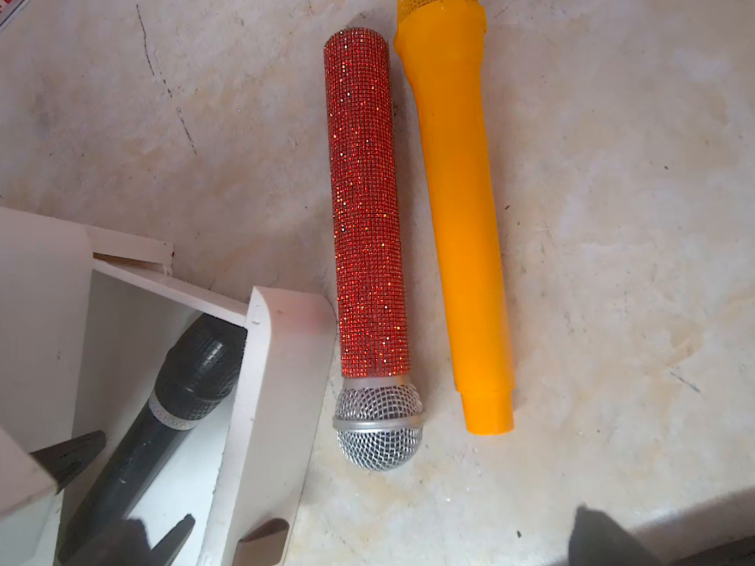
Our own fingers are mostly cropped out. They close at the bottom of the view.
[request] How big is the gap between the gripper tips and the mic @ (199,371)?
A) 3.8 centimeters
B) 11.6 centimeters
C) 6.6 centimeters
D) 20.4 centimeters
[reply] D
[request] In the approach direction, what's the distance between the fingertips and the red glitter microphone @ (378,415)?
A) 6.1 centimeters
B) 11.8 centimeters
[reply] B
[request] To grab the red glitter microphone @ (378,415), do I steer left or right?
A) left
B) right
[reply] B
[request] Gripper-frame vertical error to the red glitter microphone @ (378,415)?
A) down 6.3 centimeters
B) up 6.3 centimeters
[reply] A
